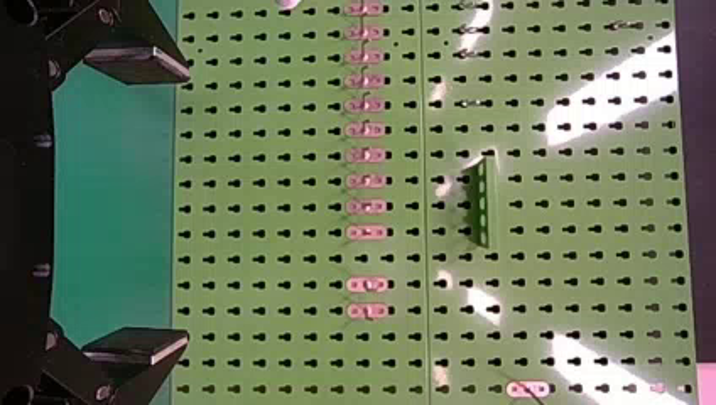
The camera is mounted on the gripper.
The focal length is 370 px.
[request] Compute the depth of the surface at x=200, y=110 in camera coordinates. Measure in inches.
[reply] Approximately 29 in.
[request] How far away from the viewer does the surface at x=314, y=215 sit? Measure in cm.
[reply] The depth is 72 cm.
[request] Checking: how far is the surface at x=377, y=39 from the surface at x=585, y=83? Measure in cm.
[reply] About 42 cm.
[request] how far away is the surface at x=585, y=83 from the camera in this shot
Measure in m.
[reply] Looks like 0.71 m.
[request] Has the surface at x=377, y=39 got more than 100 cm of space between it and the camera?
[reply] no
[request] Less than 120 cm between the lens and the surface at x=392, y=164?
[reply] yes
